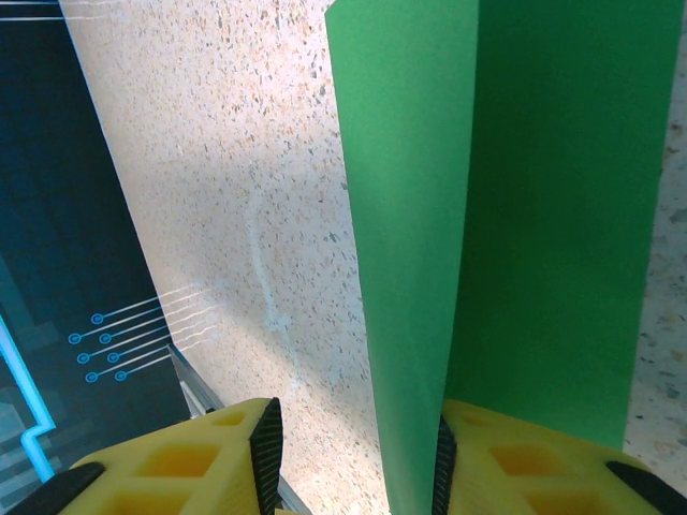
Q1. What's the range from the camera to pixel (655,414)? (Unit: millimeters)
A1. 93

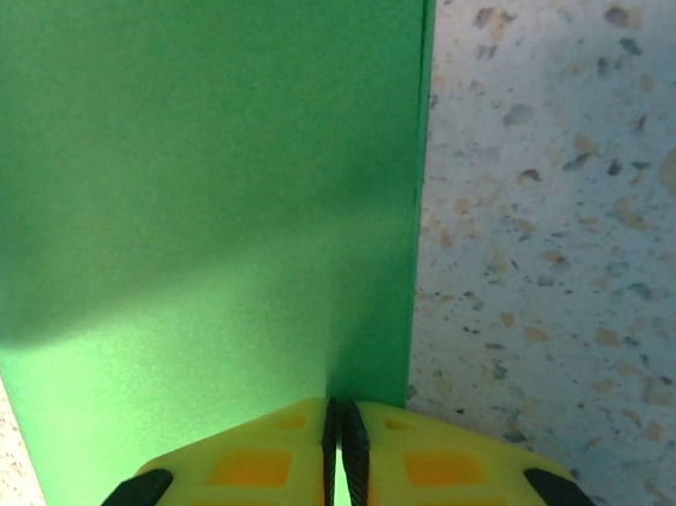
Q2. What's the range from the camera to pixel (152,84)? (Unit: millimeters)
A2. 95

